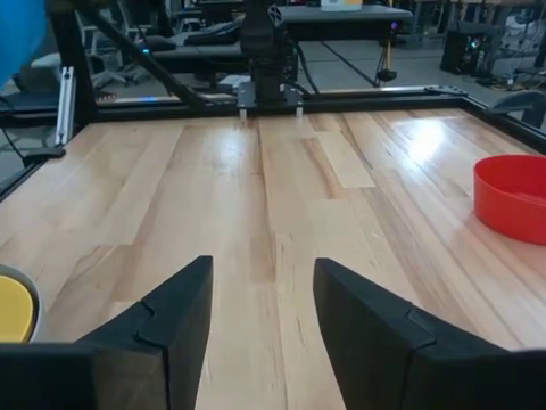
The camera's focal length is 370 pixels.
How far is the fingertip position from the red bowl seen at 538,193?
42.4 centimeters
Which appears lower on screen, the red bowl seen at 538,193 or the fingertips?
the fingertips
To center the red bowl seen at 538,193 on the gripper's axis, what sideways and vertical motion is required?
31.4 centimeters right; 6.8 centimeters down
